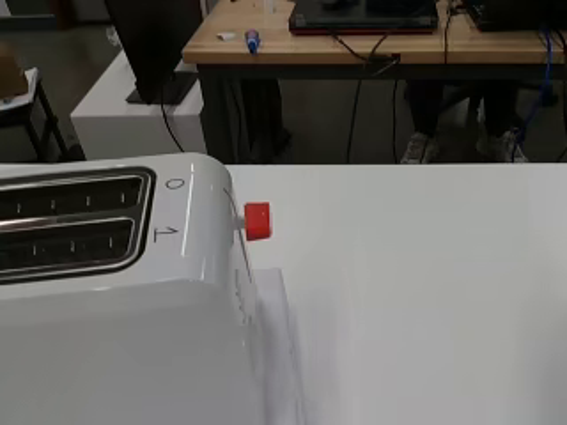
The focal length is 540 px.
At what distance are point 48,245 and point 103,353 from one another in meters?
0.083

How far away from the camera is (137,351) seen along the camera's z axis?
339 mm

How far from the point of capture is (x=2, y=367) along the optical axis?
333 millimetres

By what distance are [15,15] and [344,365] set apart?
3.280 m

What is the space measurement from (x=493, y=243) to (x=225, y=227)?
0.382 meters

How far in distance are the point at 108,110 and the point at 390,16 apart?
824mm

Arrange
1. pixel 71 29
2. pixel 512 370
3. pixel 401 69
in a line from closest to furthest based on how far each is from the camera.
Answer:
1. pixel 512 370
2. pixel 401 69
3. pixel 71 29

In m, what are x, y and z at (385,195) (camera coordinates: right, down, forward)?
(0.131, -0.022, 0.709)

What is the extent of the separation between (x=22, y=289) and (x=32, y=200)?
0.104m

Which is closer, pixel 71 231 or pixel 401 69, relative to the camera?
pixel 71 231

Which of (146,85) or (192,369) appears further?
(146,85)

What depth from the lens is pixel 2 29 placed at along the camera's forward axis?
3143mm

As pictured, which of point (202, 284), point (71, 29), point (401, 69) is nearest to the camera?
point (202, 284)

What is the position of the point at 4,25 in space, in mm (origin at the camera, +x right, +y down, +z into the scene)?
(-1630, -1085, 3133)

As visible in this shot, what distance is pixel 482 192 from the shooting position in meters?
0.698

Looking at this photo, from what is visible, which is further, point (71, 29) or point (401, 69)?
point (71, 29)

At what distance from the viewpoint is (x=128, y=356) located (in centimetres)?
34.1

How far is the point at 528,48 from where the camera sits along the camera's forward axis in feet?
3.738

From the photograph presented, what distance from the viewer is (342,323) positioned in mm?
561

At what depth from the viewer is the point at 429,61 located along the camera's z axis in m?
1.180

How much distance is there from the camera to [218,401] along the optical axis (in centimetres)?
37.9

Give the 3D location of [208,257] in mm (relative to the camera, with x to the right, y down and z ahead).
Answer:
(-48, 28, 332)

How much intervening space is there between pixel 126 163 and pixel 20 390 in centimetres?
17.0
